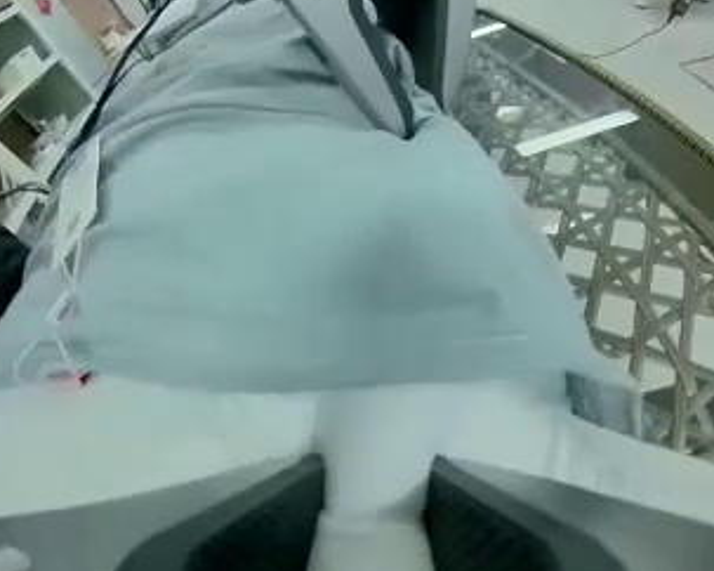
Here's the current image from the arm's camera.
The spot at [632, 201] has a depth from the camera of 206 mm.
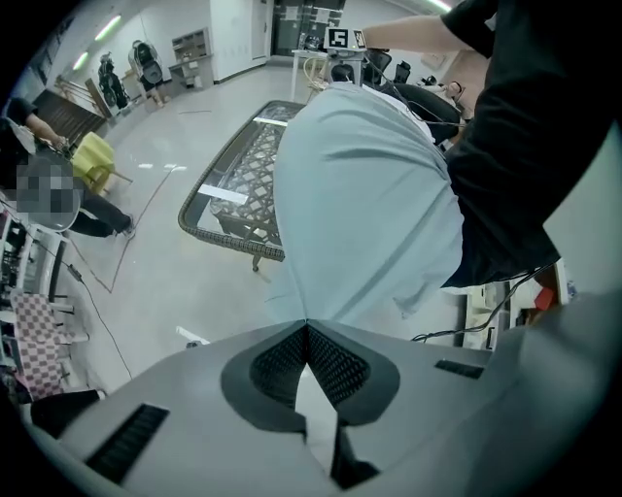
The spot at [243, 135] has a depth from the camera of 356 mm.
